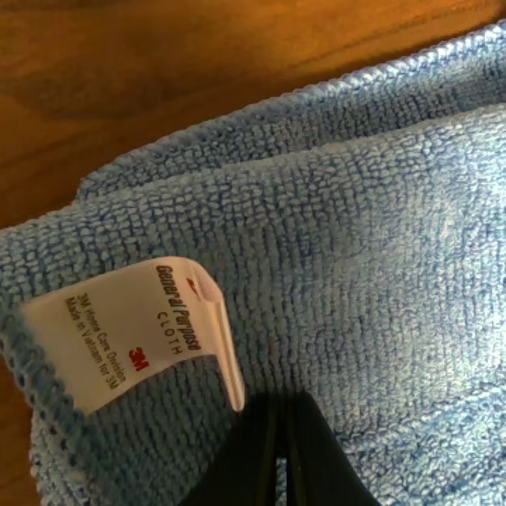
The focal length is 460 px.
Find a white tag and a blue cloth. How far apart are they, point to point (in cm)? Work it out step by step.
White tag: at (135, 321), depth ≈ 7.8 cm
Blue cloth: at (447, 215), depth ≈ 8.8 cm
Offset in the image plane ≈ 6.0 cm
Depth offset = 8.8 − 7.8 = 1.0 cm
Total distance = √(offset in the image plane² + depth offset²) = √(6.0² + 1.0²) = 6.1 cm
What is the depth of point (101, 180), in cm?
8.4
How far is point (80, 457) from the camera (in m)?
0.081
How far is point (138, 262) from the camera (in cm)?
7.6
